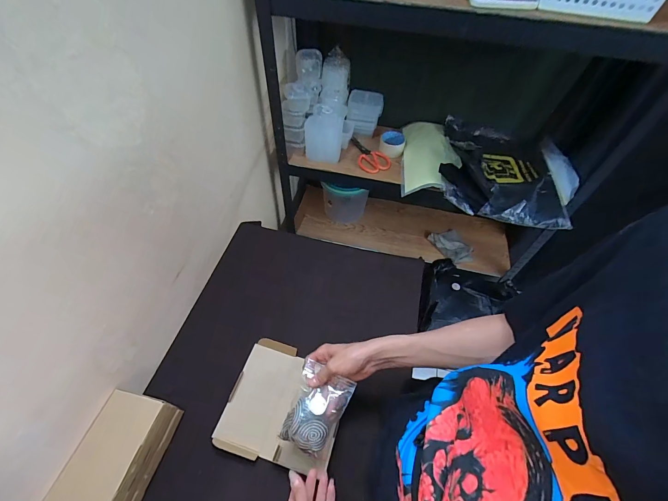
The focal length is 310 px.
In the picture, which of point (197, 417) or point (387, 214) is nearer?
point (197, 417)

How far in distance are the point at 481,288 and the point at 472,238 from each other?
0.233 metres

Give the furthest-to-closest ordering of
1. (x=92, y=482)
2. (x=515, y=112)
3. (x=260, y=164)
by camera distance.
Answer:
(x=515, y=112) → (x=260, y=164) → (x=92, y=482)

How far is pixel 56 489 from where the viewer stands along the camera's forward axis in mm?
493

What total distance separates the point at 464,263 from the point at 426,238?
0.597 ft

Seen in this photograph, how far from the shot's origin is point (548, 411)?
0.773ft

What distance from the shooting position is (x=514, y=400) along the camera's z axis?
10.74 inches

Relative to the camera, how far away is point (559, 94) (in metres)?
1.097

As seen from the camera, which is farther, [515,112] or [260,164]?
[515,112]

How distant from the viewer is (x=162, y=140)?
1.807 feet

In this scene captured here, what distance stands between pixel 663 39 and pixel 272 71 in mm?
828

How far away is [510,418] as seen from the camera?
0.898 ft

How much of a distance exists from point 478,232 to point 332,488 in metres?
1.140

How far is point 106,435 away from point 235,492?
0.271m

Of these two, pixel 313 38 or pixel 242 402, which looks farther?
pixel 313 38

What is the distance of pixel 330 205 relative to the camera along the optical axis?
1307 mm

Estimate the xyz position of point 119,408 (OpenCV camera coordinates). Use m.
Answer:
(-0.385, 0.284, 0.563)

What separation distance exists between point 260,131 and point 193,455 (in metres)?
0.848

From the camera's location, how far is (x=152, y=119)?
51.8cm

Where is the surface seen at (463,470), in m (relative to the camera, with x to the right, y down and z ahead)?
(0.127, 0.216, 0.307)

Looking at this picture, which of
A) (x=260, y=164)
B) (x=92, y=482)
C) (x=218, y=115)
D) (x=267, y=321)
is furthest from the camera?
(x=260, y=164)

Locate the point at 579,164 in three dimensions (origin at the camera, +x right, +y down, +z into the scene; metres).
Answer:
(0.807, -0.282, 1.029)

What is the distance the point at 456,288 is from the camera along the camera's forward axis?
1222 millimetres
